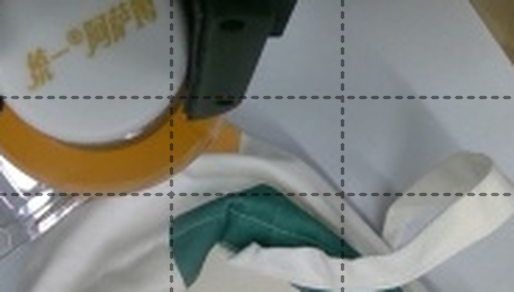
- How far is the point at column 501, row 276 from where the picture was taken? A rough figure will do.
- Looks like 41 cm.
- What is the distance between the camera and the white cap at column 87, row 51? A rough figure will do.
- It's 8 cm away.
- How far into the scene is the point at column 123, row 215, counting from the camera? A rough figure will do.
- The depth is 27 cm.
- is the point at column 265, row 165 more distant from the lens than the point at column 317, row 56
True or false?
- False
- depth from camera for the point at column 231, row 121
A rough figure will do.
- It's about 36 cm away.
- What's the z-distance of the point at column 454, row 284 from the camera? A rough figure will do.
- 40 cm.
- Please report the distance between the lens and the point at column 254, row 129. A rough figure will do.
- 36 cm, roughly.
